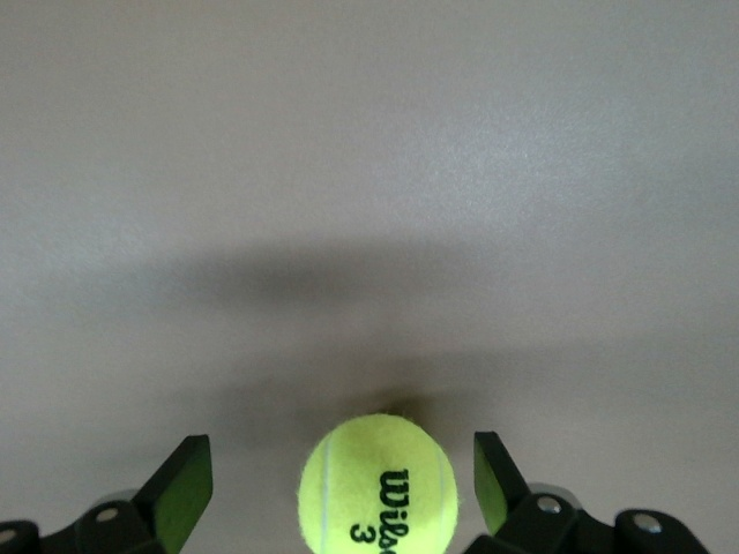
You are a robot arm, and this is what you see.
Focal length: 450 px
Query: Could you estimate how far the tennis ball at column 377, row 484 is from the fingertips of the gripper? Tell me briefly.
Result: The separation between the fingertips and the tennis ball at column 377, row 484 measures 2.0cm.
